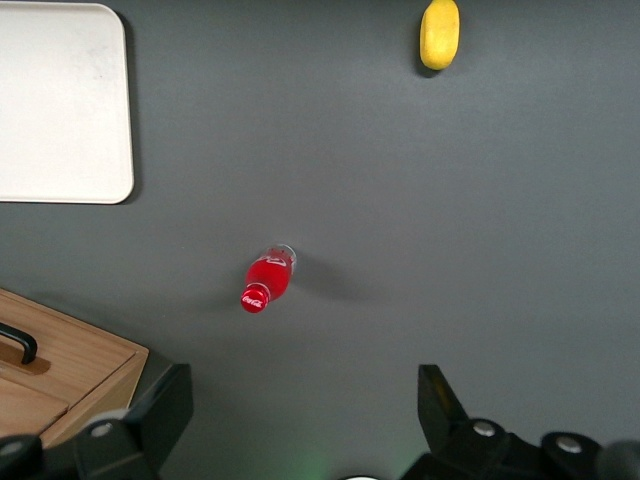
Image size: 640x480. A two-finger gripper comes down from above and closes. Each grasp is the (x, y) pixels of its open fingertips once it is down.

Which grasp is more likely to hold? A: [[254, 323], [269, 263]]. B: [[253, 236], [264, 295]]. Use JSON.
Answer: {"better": "A", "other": "finger_hits_object"}

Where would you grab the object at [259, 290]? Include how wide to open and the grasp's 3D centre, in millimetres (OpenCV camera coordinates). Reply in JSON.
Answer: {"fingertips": [[233, 284], [283, 296]], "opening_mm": 57, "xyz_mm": [-74, 56, 433]}

